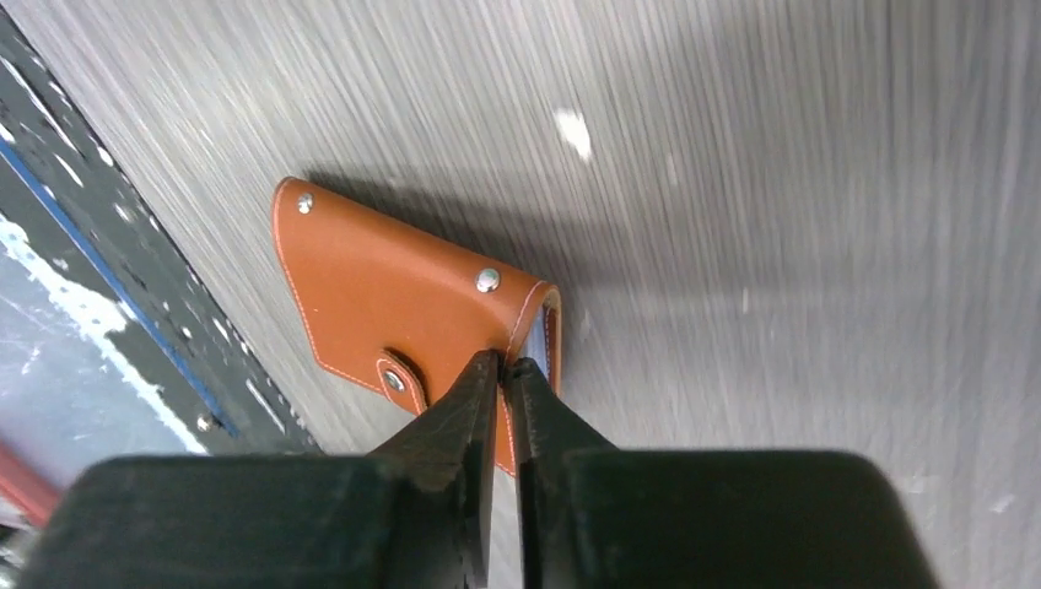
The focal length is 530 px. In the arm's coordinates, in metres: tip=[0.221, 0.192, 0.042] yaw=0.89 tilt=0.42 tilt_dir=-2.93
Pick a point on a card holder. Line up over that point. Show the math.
Card holder: at (410, 303)
Where the gripper would land: (540, 296)
Gap right in the image ~ -0.033 m
Gap up in the image ~ 0.007 m
Image right, in the arm's axes = (cos(yaw), sin(yaw)) = (cos(0.89), sin(0.89)) = (0.629, 0.777)
Image up, in the arm's axes = (-sin(yaw), cos(yaw)) = (-0.777, 0.629)
Move = gap right * image right + gap up * image up = -0.033 * (0.629, 0.777) + 0.007 * (-0.777, 0.629) = (-0.026, -0.021) m
Target = tip + move = (0.221, 0.192) + (-0.026, -0.021) = (0.195, 0.171) m
Length of the move = sqrt((-0.026)**2 + (-0.021)**2) = 0.033 m
Lined up before the move (within 0.02 m)? 0.033 >= 0.02, so no
